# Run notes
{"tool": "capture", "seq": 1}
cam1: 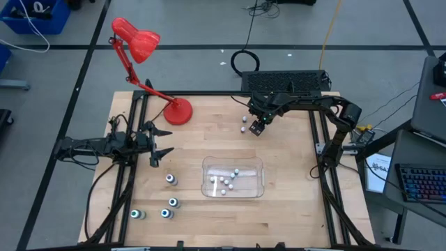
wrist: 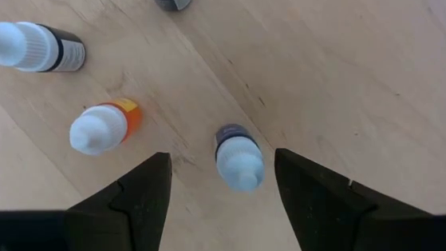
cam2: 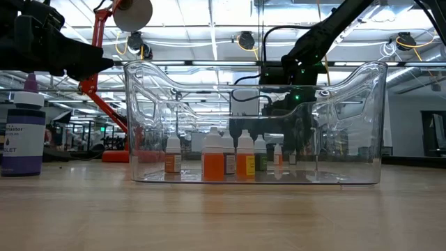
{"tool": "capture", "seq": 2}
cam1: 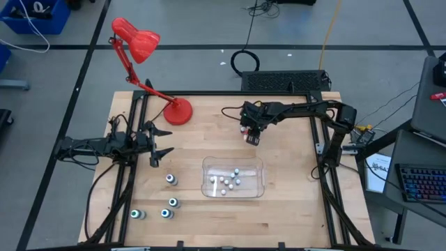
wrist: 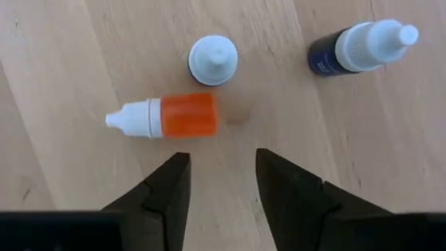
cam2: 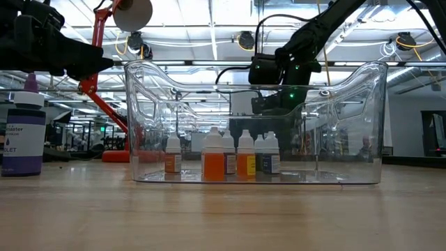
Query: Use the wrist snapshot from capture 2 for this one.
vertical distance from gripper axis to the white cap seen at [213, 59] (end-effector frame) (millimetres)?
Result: 44 up
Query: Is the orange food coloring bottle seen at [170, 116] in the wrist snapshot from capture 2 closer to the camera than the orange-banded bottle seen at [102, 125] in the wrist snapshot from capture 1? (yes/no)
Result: no
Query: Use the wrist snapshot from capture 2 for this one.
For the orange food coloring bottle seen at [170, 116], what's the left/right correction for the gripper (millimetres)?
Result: 22 left
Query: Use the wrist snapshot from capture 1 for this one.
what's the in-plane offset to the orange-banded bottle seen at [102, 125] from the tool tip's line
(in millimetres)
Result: 43 left and 22 up
